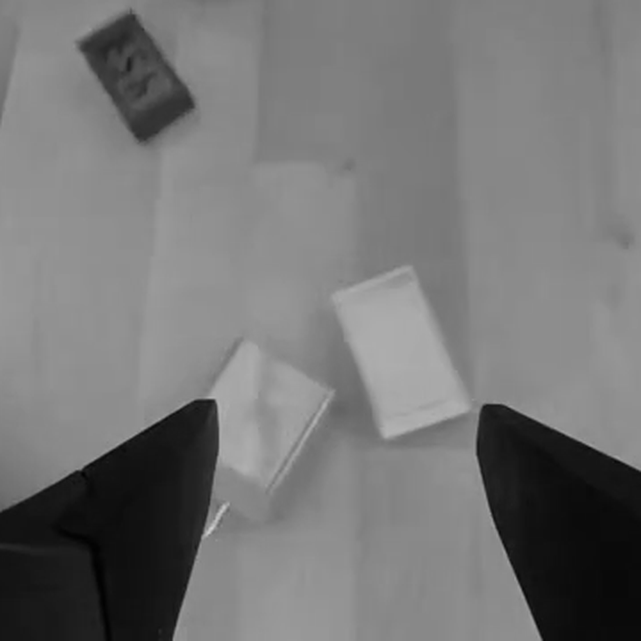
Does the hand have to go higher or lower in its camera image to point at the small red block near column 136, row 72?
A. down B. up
B. up
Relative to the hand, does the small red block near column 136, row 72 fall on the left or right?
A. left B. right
A. left
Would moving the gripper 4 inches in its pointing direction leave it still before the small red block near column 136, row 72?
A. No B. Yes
B. Yes
